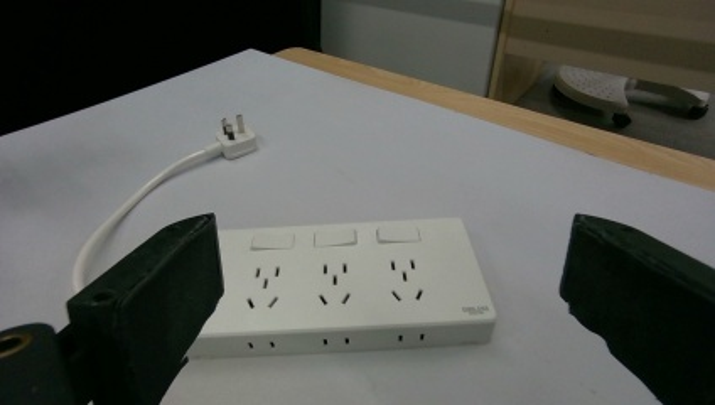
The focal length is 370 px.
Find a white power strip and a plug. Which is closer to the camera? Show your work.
White power strip: pixel (354, 282), depth ~ 22.8 cm
Plug: pixel (235, 140), depth ~ 37.7 cm
Comparison: 22.8 < 37.7
Closer: white power strip
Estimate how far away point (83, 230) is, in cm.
30.9
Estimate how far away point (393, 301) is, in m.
0.216
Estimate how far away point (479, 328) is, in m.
0.209
